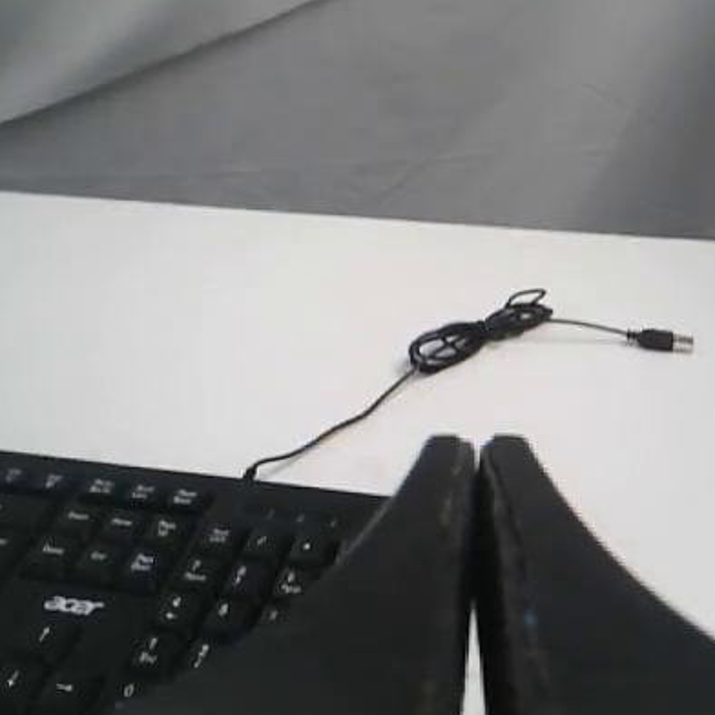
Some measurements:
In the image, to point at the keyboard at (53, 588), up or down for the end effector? down
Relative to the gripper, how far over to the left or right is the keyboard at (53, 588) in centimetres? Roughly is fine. left 15 cm
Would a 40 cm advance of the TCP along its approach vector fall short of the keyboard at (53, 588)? no
